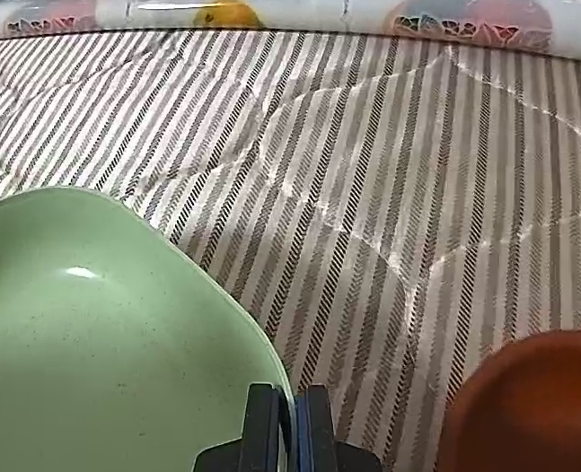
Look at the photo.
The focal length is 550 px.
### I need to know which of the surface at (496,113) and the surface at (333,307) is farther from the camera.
Checking the surface at (496,113) against the surface at (333,307), the farther from the camera turns out to be the surface at (496,113).

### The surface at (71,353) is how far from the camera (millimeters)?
The surface at (71,353) appears at a camera distance of 161 mm.

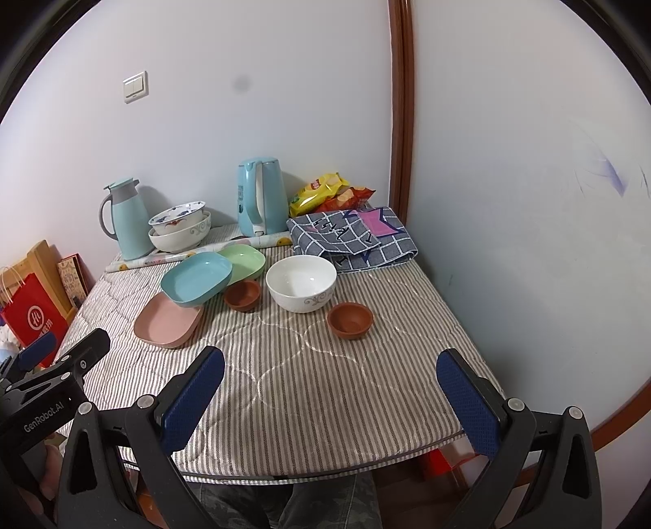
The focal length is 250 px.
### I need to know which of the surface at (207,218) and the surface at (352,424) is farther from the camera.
Checking the surface at (207,218) against the surface at (352,424), the farther from the camera turns out to be the surface at (207,218).

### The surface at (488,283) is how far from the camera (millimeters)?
The surface at (488,283) appears at a camera distance of 466 mm.

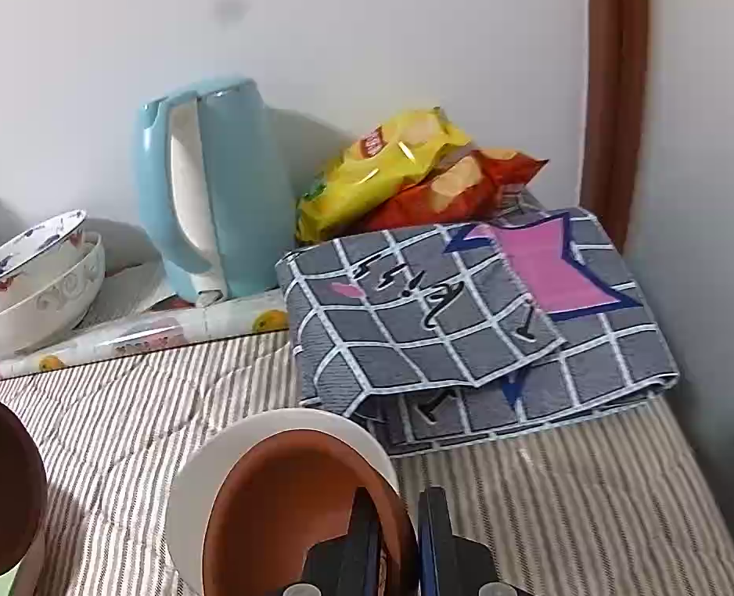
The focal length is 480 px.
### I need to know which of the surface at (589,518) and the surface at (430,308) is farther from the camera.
Checking the surface at (589,518) against the surface at (430,308), the farther from the camera turns out to be the surface at (430,308).

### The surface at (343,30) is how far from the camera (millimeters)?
The surface at (343,30) appears at a camera distance of 457 mm.

